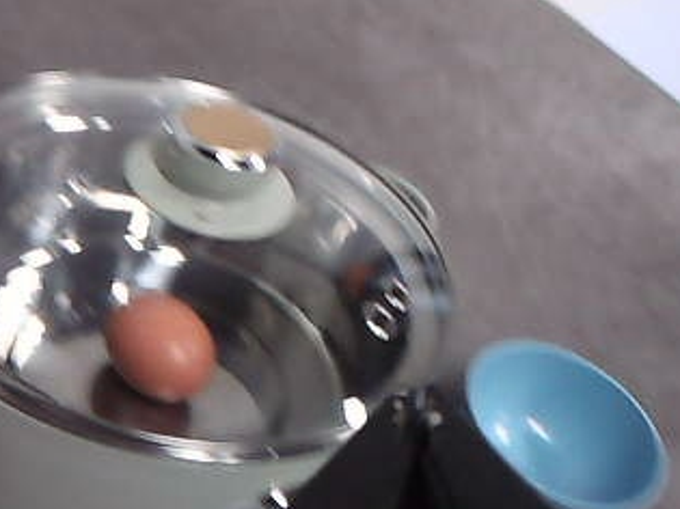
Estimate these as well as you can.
**Question:** Would the gripper, opening to 33 millimetres, be wide enough for the egg at (162,348)?
Options: No | Yes
**Answer:** No

**Question:** What vertical direction in the picture is the lid at (70,197) from the egg at (162,348), up or down?
Options: up | down
**Answer:** up

